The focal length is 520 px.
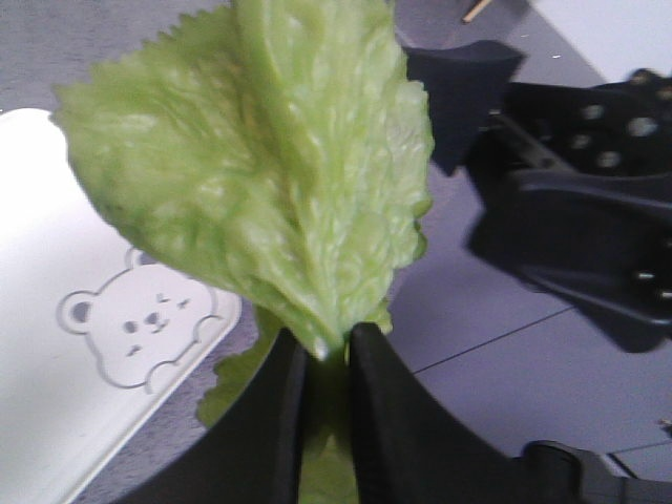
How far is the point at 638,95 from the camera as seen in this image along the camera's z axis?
0.606 feet

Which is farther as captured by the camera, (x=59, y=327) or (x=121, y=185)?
(x=59, y=327)

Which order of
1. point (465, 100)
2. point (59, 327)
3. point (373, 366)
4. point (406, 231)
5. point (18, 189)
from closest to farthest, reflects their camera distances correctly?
1. point (373, 366)
2. point (406, 231)
3. point (465, 100)
4. point (59, 327)
5. point (18, 189)

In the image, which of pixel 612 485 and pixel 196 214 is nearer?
pixel 196 214

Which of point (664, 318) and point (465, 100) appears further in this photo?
point (465, 100)

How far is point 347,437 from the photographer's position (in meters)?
0.113

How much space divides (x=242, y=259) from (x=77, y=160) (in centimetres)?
4.0

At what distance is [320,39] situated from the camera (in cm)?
10.2

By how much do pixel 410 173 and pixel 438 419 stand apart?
0.068m

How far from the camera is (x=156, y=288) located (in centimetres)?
44.3

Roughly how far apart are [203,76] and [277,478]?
3.20 inches

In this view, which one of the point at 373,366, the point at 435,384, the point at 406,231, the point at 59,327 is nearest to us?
the point at 373,366

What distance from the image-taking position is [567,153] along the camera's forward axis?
20.5 cm

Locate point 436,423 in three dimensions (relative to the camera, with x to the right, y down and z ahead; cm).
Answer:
(1.6, 2.9, 7.7)

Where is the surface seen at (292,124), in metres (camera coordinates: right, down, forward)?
(-0.006, -0.021, 0.103)

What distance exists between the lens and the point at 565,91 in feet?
0.670

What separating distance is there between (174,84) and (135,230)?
0.105 ft

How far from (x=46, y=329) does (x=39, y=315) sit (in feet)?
0.039

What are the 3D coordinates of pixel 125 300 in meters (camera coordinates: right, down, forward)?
(-0.162, 0.059, 0.424)

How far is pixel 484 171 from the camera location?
0.225m

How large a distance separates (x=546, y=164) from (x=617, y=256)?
0.057 metres

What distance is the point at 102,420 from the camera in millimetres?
374

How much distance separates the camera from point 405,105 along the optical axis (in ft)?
0.425
